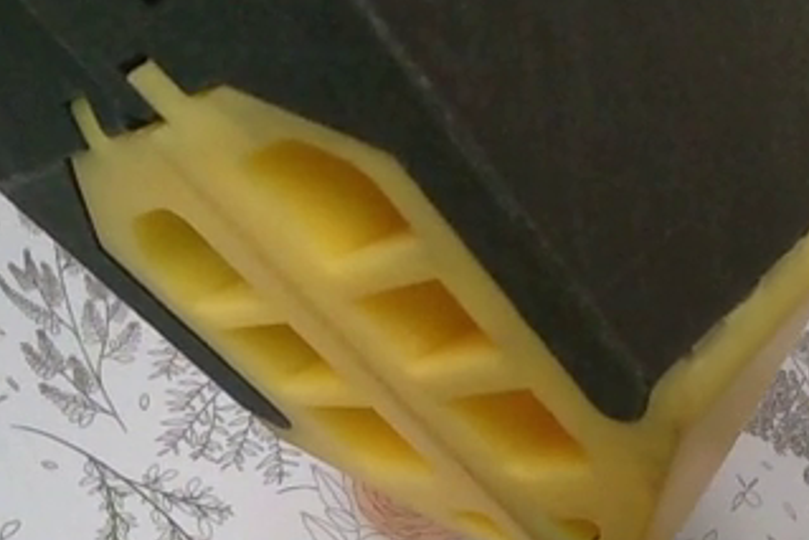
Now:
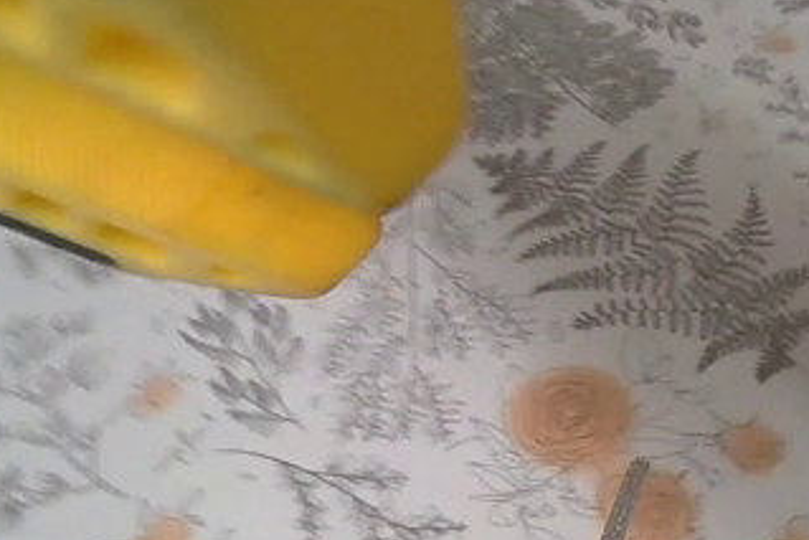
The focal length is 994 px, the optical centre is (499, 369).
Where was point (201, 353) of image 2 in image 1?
[18, 308]
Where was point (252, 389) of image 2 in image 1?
[72, 366]
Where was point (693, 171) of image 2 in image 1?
hidden
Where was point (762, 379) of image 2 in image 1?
hidden
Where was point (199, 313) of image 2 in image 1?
[24, 261]
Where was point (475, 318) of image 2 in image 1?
hidden
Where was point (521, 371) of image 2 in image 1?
hidden
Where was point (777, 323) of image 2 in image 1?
hidden
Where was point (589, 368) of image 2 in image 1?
hidden
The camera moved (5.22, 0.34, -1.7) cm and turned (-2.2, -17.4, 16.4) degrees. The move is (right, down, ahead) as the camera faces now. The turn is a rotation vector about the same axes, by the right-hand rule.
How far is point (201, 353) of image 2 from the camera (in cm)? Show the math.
Match in image 1: (18, 308)
Lens distortion: small
Corrected for the turn = (18, 308) rotated by (2.2, 17.4, -16.4) degrees = (345, 362)
Parallax in x = 345 - 201 = 144 px
Pixels from centre = 345 - 499 = -154 px
Depth = (focal length * move right - pixels from centre * move ahead) / parallax = (994 * 5.22 - (-154) * (-1.7)) / 144 = (5188.68 - 261.8) / 144 = 4926.88 / 144 = 34.2 cm
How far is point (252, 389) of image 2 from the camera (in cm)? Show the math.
Match in image 1: (72, 366)
Lens distortion: small
Corrected for the turn = (72, 366) rotated by (2.2, 17.4, -16.4) degrees = (403, 400)
Parallax in x = 403 - 252 = 151 px
Pixels from centre = 403 - 499 = -96 px
Depth = (focal length * move right - pixels from centre * move ahead) / parallax = (994 * 5.22 - (-96) * (-1.7)) / 151 = (5188.68 - 163.2) / 151 = 5025.48 / 151 = 33.3 cm
